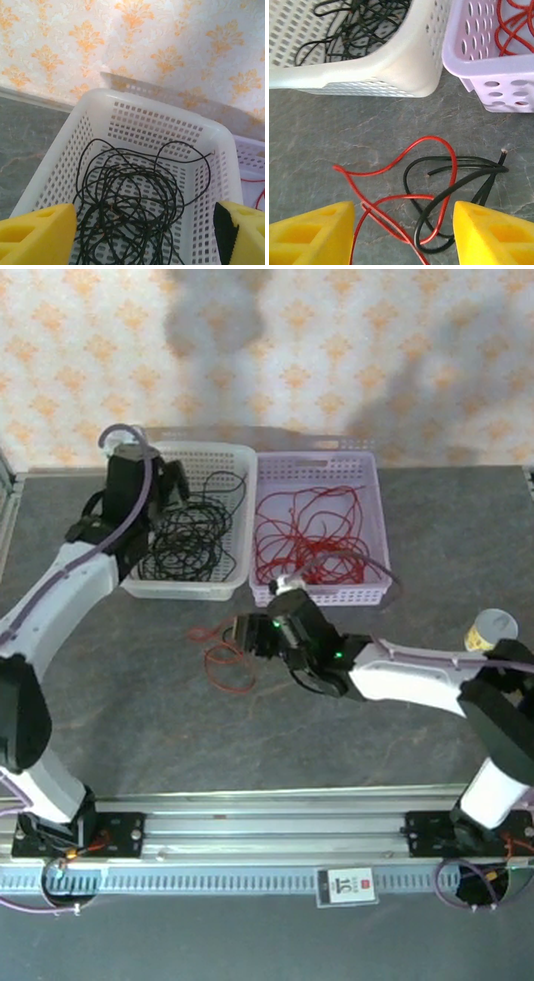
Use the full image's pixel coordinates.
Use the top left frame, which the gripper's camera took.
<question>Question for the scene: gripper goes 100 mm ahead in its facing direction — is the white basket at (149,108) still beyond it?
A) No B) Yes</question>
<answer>B</answer>
